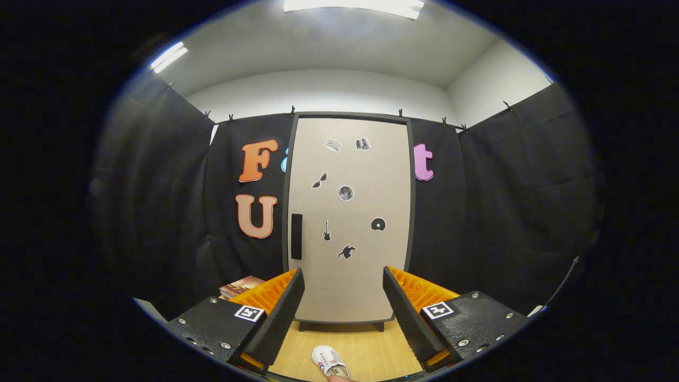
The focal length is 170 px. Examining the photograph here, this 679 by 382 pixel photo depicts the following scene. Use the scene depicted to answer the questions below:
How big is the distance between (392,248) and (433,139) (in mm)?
1079

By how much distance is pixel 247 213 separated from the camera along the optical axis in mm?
987

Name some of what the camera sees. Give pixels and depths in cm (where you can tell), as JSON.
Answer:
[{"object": "white shoe", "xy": [328, 361]}, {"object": "tall beige shoe cabinet", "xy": [350, 223], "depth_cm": 46.3}]

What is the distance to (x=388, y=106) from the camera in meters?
1.239

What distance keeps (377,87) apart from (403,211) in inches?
56.72

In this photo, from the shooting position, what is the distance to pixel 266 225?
978mm

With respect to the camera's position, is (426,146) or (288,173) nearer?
(288,173)

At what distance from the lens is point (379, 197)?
46.7 centimetres

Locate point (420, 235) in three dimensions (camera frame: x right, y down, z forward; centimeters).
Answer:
(51.0, 29.2, 106.5)

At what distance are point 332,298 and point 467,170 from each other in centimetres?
114.3

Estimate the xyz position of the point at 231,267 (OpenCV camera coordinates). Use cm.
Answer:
(-81.3, 57.3, 95.5)

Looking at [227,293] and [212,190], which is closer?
[227,293]

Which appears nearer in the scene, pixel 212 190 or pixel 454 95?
pixel 212 190

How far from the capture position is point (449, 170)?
1.059m

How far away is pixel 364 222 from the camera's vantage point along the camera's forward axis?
46.3cm

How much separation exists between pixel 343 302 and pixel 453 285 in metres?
0.914

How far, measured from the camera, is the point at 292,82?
118.9cm

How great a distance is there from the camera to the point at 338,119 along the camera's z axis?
484 millimetres
